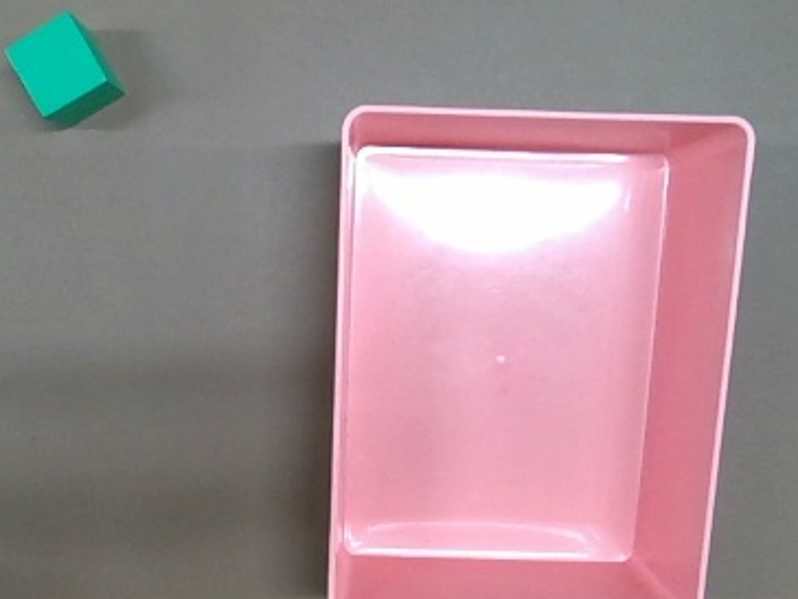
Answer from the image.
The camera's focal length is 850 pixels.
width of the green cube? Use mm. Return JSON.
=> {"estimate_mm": 52}
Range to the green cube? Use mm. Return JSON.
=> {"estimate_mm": 538}
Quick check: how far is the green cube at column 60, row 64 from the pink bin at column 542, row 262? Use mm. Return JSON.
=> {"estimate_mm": 348}
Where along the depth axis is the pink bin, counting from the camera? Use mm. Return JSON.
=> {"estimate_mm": 598}
